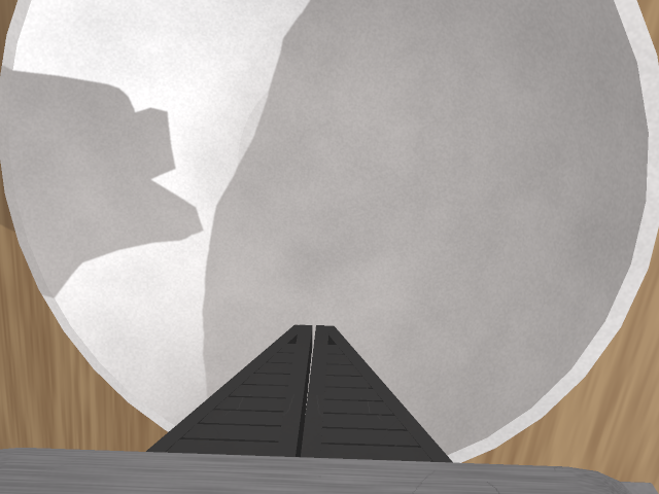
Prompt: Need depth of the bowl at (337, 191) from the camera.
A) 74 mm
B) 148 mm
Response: B) 148 mm

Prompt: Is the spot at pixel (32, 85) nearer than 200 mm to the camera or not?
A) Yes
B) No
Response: A) Yes

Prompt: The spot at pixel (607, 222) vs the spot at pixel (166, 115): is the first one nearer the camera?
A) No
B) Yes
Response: B) Yes

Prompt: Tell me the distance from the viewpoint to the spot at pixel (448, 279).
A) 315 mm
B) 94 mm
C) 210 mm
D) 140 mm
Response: D) 140 mm

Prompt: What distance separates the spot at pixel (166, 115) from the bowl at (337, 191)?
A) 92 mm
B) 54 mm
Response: B) 54 mm

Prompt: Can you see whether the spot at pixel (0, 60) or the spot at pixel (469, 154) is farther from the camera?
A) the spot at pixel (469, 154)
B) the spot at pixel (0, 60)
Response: B) the spot at pixel (0, 60)

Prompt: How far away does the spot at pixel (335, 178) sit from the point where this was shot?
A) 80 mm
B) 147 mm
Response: B) 147 mm

